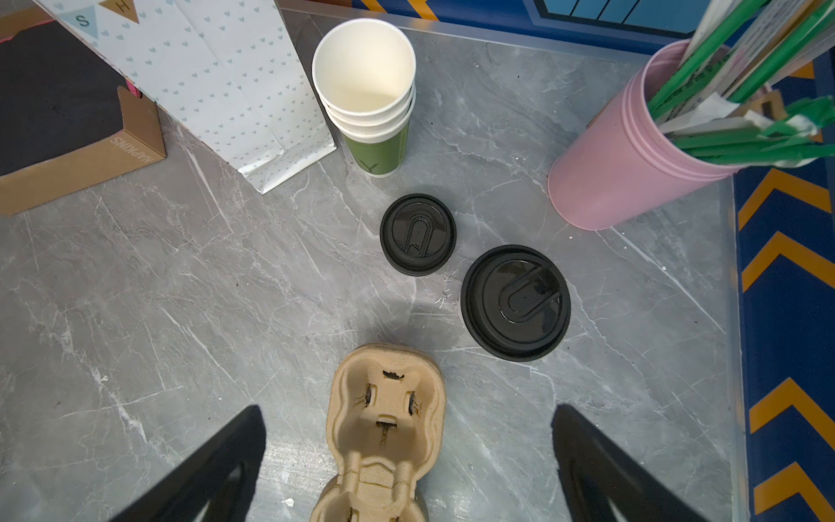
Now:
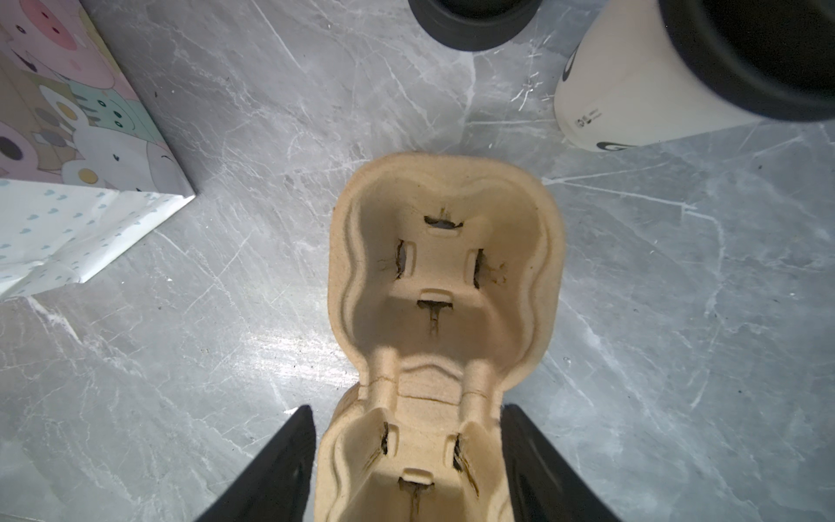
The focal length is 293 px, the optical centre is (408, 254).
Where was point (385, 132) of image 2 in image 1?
[365, 315]
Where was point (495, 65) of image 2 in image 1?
[426, 284]
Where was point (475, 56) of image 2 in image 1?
[416, 279]
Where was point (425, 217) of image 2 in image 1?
[383, 371]
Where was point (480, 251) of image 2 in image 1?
[412, 392]
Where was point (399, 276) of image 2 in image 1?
[367, 405]
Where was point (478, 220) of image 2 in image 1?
[412, 374]
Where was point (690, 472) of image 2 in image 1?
out of view
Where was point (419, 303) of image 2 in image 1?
[377, 423]
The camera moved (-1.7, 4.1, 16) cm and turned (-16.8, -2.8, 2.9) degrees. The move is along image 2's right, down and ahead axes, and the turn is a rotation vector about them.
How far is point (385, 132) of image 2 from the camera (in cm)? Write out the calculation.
Same point in image 1: (365, 315)
Lens distortion: small, but non-square pixels can throw off triangulation
Depth by eye ≈ 19.6 cm
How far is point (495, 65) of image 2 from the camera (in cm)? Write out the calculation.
Same point in image 1: (426, 284)
Lens distortion: small, but non-square pixels can throw off triangulation
Depth by eye ≈ 18.8 cm
